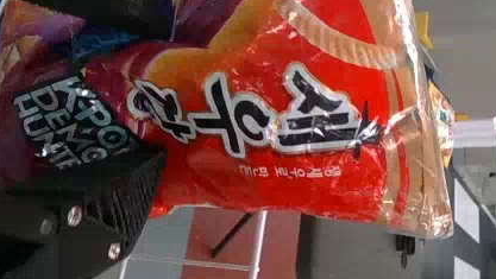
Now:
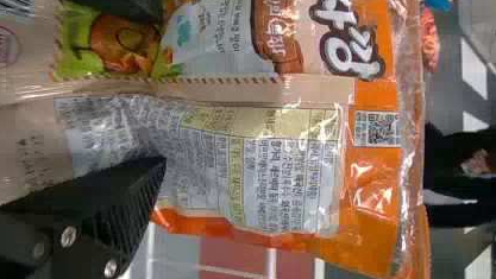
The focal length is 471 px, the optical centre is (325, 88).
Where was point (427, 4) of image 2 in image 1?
hidden
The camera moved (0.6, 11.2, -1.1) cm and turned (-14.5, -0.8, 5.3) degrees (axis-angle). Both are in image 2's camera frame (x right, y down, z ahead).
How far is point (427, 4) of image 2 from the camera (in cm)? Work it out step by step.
Match in image 1: hidden, so can't triangulate
Depth: about 141.2 cm
